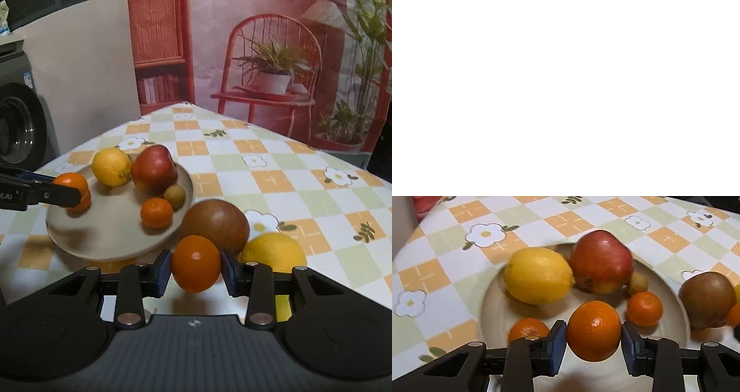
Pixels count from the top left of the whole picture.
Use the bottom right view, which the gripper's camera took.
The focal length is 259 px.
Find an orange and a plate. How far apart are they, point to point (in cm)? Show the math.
Orange: at (594, 331), depth ≈ 13.5 cm
Plate: at (494, 305), depth ≈ 22.3 cm
Gap in the image plane ≈ 9.1 cm
Depth gap = 22.3 - 13.5 = 8.8 cm
Distance = sqrt(gap in the image plane^2 + depth gap^2) = sqrt(9.1^2 + 8.8^2) = 12.7 cm
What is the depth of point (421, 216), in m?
0.627
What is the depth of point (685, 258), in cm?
35.9
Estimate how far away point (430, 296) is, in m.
0.233
